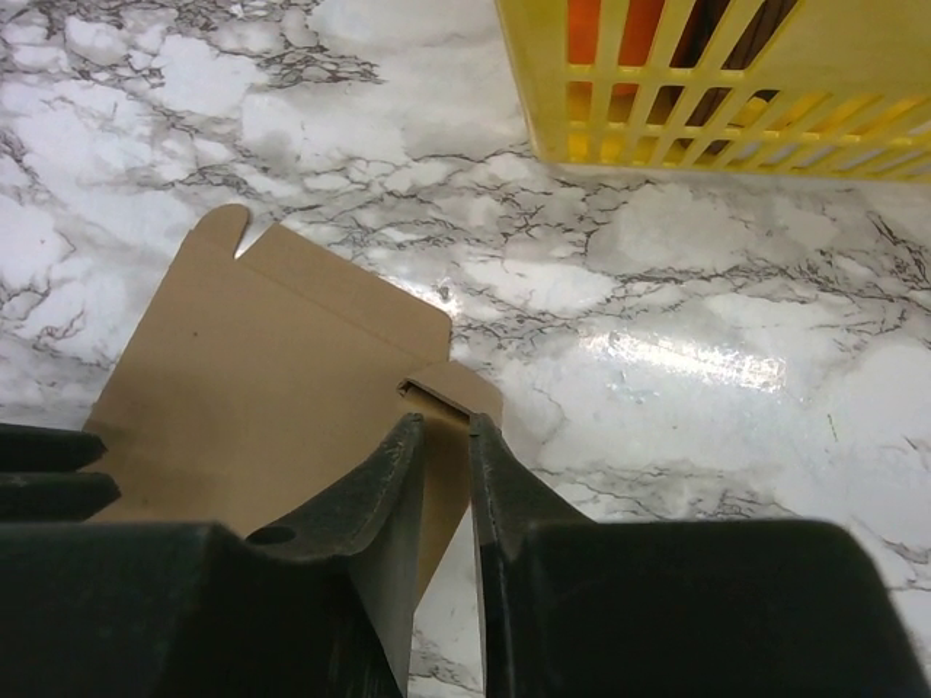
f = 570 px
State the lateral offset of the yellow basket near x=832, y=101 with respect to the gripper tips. Right 12.5 cm
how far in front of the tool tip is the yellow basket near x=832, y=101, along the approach 9.8 cm
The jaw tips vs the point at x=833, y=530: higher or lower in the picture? Higher
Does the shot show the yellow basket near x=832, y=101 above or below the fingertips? Above
